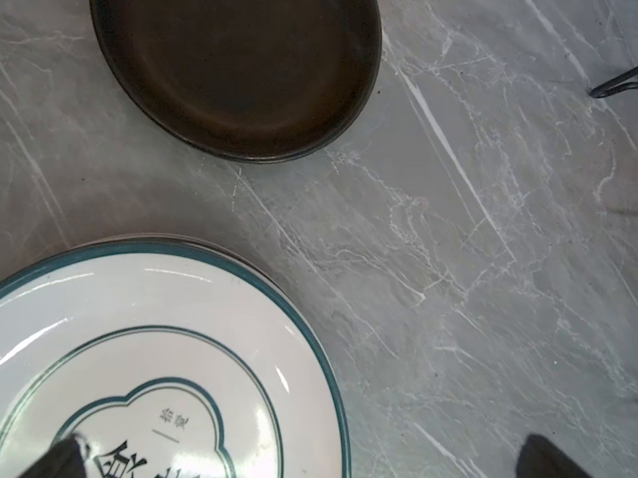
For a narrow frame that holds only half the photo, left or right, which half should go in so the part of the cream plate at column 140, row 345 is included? Left
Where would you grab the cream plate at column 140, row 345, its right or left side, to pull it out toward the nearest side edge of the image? Left
